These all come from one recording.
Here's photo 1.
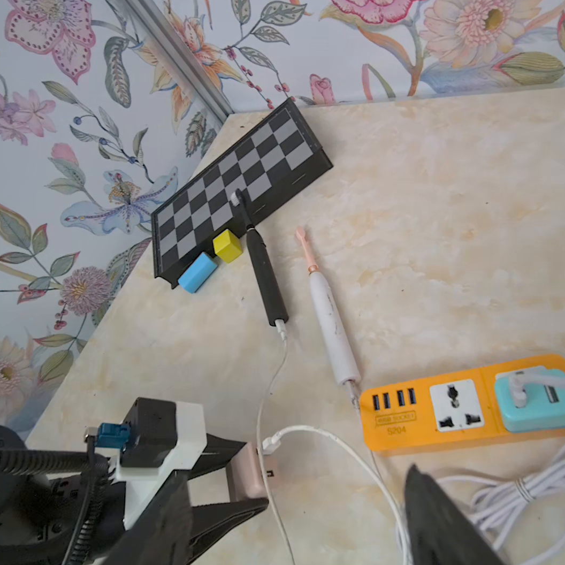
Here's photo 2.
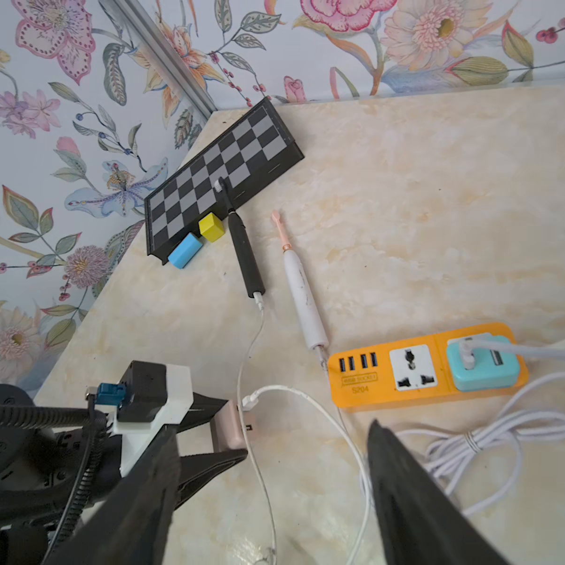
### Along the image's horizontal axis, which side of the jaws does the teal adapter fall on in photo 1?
Right

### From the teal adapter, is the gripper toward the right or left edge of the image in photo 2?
Left

